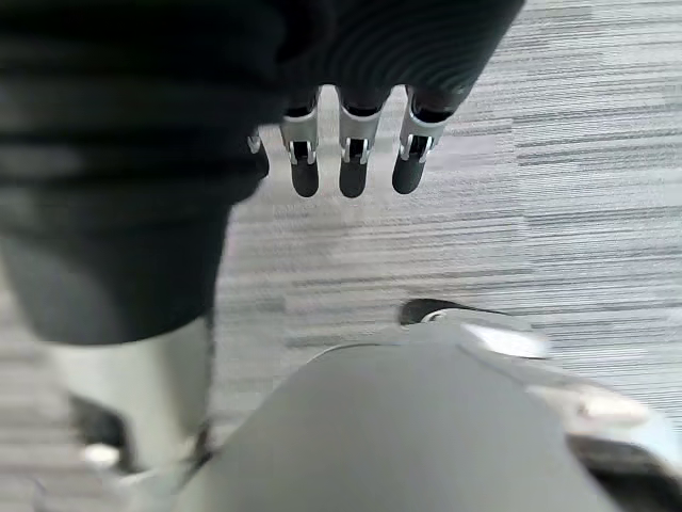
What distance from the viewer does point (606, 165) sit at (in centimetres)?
48.6

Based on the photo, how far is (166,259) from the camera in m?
0.060

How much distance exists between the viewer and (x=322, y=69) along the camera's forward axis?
0.061 metres

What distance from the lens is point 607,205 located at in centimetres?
48.2

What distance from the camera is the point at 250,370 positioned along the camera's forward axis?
0.520 meters

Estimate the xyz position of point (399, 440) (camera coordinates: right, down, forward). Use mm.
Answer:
(33, 83, 156)

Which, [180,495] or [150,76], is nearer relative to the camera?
[150,76]

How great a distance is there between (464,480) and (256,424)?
0.105 m

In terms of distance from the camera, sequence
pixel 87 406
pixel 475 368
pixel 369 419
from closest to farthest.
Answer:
pixel 87 406
pixel 369 419
pixel 475 368

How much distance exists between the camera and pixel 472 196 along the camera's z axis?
0.508 meters

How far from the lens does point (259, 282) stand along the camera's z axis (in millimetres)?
541

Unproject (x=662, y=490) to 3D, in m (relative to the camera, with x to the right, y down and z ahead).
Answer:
(0.209, 0.140, 0.194)

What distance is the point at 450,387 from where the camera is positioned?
0.191 m

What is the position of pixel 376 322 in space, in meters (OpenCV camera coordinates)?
(0.070, 0.085, 0.500)

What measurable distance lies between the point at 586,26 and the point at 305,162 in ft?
2.112

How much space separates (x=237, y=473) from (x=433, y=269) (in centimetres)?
43.0

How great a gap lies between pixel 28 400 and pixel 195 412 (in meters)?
0.757

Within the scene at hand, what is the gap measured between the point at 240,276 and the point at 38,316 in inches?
19.59

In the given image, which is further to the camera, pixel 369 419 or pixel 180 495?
pixel 369 419

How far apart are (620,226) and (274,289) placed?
21.23 inches

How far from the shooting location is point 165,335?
0.069 meters

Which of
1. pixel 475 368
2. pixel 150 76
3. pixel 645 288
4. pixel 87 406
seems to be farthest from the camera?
pixel 645 288

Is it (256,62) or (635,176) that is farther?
(635,176)
